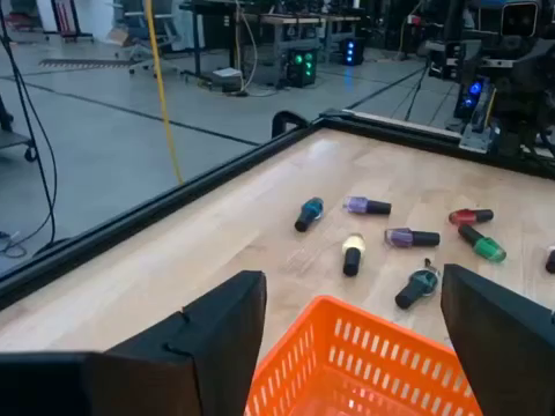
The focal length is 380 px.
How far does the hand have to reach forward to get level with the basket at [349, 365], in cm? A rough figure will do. 12 cm
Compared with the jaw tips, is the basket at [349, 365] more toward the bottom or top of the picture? bottom
